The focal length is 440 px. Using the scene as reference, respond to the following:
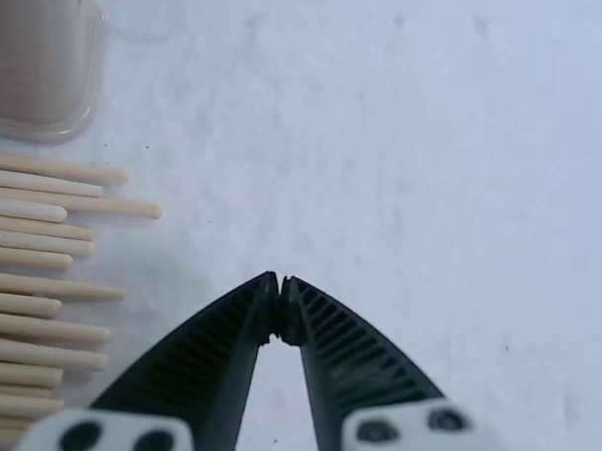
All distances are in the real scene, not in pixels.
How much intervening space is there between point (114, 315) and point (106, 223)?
3.3cm

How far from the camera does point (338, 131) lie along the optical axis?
0.21m

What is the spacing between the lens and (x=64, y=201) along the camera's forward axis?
157mm

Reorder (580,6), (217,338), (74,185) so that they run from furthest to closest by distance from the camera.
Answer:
(580,6)
(74,185)
(217,338)

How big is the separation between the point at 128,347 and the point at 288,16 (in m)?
0.17

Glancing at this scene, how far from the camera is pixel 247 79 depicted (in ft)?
0.67

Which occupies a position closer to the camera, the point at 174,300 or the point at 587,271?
the point at 174,300

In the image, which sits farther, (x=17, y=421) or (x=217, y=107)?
(x=217, y=107)

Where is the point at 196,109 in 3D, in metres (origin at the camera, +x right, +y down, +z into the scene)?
(-0.045, -0.050, 0.191)

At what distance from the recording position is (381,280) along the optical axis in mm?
191

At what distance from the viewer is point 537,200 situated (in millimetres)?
239

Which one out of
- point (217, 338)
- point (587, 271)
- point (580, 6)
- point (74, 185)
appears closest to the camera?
point (217, 338)

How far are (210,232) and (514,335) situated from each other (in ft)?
0.48

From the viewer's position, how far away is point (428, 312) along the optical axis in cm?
19.3

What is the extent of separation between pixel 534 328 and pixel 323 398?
0.16 metres

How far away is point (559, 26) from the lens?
306 mm

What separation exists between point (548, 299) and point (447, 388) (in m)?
0.08

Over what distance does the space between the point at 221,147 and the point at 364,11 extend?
0.12 m

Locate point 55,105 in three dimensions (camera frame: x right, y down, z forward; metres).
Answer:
(-0.084, -0.041, 0.155)

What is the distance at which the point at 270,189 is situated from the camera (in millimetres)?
189

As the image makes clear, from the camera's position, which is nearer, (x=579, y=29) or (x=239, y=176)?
(x=239, y=176)

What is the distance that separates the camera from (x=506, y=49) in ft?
0.91

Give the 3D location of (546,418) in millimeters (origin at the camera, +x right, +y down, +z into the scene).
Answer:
(108, 85, 194)
